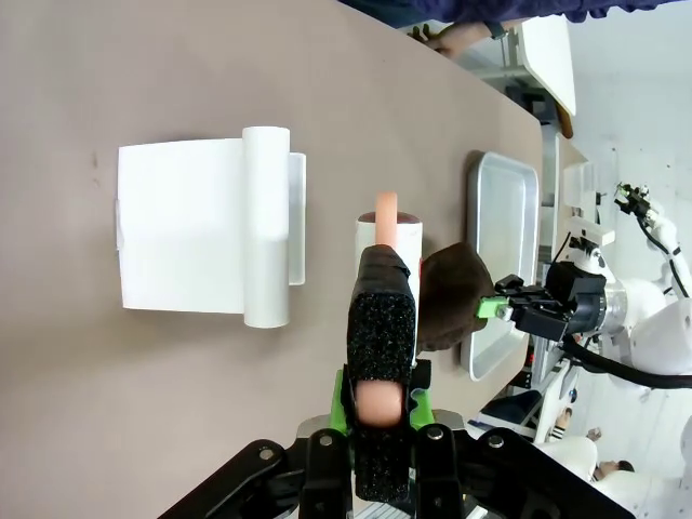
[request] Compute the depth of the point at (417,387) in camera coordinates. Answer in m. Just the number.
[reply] 0.131
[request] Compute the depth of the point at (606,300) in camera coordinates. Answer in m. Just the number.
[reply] 0.426
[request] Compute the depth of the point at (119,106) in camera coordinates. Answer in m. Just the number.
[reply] 0.205
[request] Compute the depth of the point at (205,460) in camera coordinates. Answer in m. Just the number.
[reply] 0.283
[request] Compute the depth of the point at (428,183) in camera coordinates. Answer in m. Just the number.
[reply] 0.468
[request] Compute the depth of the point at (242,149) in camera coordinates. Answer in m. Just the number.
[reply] 0.203
